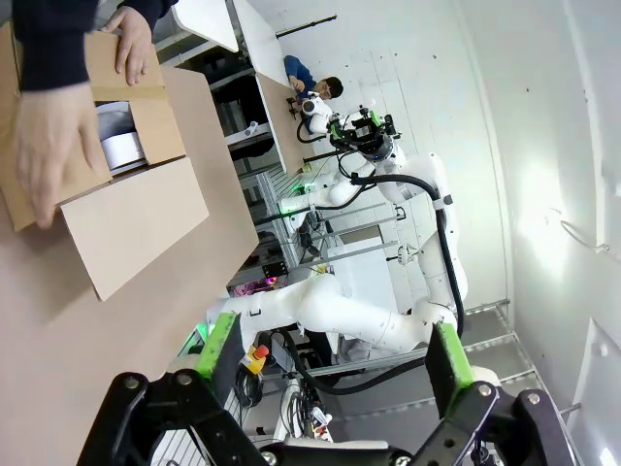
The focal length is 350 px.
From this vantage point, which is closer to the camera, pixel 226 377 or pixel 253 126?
pixel 226 377

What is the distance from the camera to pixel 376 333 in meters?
0.88

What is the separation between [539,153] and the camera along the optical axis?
7.324 feet

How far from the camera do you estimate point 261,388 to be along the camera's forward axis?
1.15 m

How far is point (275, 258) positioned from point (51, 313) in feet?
6.08

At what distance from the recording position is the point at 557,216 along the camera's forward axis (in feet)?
7.16

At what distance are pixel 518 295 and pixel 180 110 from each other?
3.68 metres

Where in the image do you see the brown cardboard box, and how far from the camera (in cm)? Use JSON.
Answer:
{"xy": [147, 218], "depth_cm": 47.7}

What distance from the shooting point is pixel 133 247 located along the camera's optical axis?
43.6 cm

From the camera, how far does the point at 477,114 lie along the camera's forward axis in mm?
3037

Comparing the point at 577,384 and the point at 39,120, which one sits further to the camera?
the point at 577,384

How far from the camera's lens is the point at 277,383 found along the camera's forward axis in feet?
4.03

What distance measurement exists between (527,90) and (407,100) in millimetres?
1242

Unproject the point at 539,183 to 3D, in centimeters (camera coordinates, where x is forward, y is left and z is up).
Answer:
(238.0, -181.8, 43.3)

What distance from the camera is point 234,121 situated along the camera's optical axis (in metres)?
2.72

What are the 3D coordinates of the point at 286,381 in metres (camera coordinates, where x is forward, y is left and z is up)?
(1.206, 0.088, -0.517)

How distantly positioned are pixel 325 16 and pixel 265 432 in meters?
3.42

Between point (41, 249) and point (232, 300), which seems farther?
point (232, 300)
